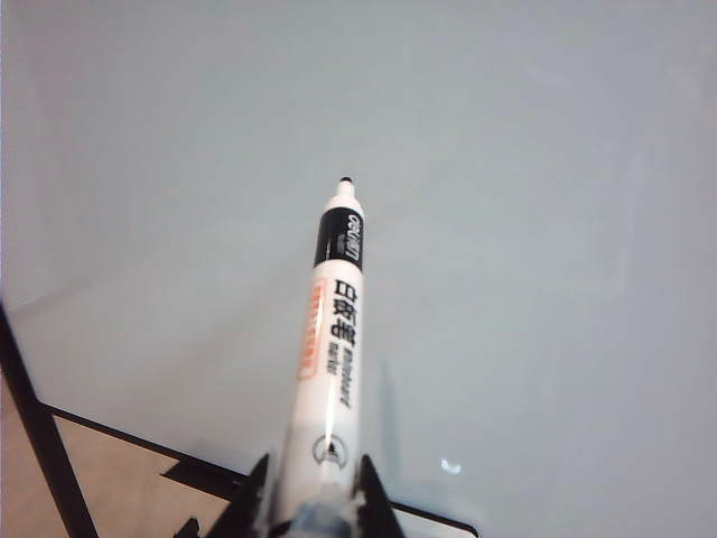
Query: what's the real distance pixel (576, 257) to pixel (312, 240)
Report lengths in cm. Answer in JSON.
Result: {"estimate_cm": 24.0}
Query: Need depth of pixel (605, 286) from the camera. Report lengths in cm. Answer in JSON.
Result: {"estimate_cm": 40.1}
Query: Give me the range from the camera to pixel (578, 191). Report lengths in cm. Answer in JSON.
Result: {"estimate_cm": 38.3}
